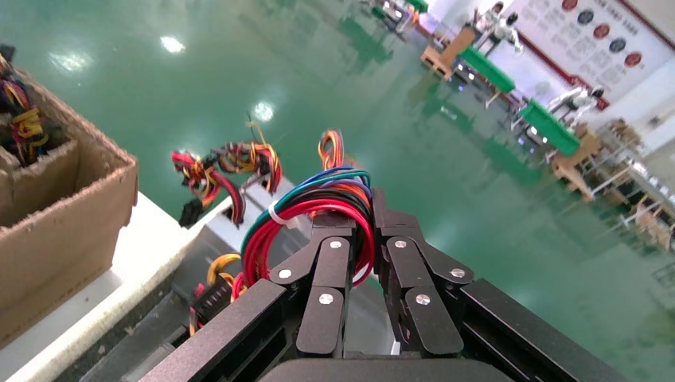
| which farther pixel (601, 84) or pixel (195, 90) | pixel (601, 84) |
| measured distance pixel (26, 23) to pixel (195, 90) | 2.6 ft |
| pixel (26, 23) range from camera | 5.6 ft |
| pixel (181, 161) z-depth | 1.5 ft |
| pixel (146, 167) distance to camera | 5.1 ft |
| distance camera to pixel (255, 73) | 8.3 ft |
